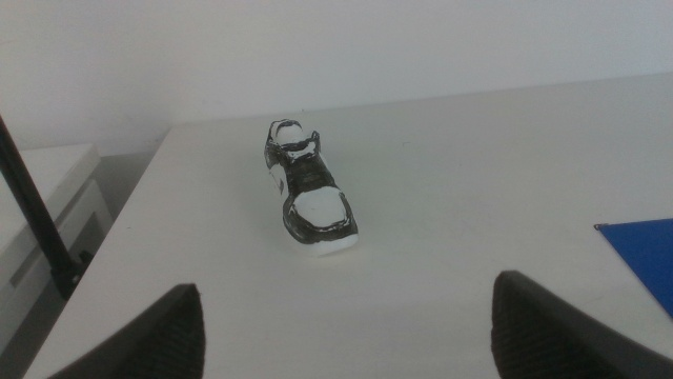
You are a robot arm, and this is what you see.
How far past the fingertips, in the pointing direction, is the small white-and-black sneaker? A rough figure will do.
25 cm.

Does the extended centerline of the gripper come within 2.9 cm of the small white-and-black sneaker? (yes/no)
No.

